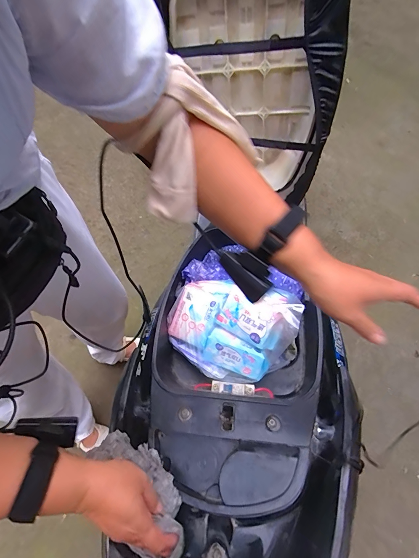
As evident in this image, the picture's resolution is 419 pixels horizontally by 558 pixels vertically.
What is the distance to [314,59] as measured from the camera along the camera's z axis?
0.50m

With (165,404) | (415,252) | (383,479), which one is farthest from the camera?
(415,252)

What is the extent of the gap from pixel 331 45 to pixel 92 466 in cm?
70.5

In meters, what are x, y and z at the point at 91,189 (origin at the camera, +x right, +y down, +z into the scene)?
(-0.652, -0.498, 1.649)

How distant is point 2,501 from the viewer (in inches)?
10.96

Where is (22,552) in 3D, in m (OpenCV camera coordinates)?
(-0.600, 0.882, 0.957)

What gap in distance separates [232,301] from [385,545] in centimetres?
104.3

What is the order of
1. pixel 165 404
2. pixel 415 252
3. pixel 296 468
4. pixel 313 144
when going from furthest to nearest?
1. pixel 415 252
2. pixel 313 144
3. pixel 165 404
4. pixel 296 468

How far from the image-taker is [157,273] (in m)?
1.39

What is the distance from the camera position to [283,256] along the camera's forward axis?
32.2 centimetres

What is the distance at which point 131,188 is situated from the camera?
1.59 m

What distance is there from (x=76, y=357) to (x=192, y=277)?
2.524 ft

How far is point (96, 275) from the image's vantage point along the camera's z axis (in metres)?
0.70

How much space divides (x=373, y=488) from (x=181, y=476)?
90.9 centimetres

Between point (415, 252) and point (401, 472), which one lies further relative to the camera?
point (415, 252)

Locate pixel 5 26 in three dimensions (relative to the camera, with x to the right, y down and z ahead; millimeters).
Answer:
(-128, -158, 186)

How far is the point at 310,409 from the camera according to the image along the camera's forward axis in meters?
0.47

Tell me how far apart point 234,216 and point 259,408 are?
1.048 ft

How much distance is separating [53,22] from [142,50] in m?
0.07

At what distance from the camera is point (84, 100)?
24.9 centimetres

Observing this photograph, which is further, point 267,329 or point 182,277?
point 182,277

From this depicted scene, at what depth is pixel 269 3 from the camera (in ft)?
1.71

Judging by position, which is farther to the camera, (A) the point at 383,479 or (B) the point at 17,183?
(A) the point at 383,479
